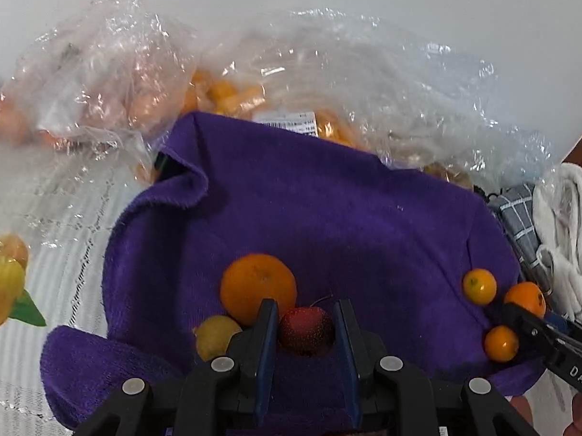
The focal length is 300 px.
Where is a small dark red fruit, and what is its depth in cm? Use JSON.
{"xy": [305, 330], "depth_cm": 10.6}
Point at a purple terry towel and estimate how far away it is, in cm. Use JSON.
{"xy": [382, 239], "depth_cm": 23.8}
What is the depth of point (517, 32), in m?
0.256
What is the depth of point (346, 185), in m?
0.257
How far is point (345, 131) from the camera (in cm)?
25.9
